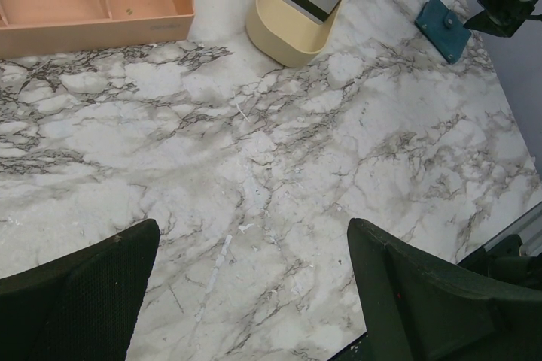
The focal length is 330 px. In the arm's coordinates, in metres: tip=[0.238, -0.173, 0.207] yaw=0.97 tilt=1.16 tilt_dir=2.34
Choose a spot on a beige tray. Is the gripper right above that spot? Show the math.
Beige tray: pixel (284, 43)
Going straight down, the gripper lands at: (174, 247)
Offset right in the image ≈ 0.100 m
Offset up in the image ≈ 0.232 m
Image right, in the arm's axes = (cos(yaw), sin(yaw)) = (cos(0.97), sin(0.97)) = (0.565, 0.825)
Image up, in the arm's axes = (-sin(yaw), cos(yaw)) = (-0.825, 0.565)
Move = offset right × image right + offset up × image up = 0.100 × (0.565, 0.825) + 0.232 × (-0.825, 0.565) = (-0.135, 0.214) m
Goal = tip + move = (0.238, -0.173) + (-0.135, 0.214) = (0.103, 0.041) m
Distance to move = √((-0.135)² + 0.214²) = 0.253 m
Lined up (within 0.02 m)? 0.253 ≥ 0.02, so no
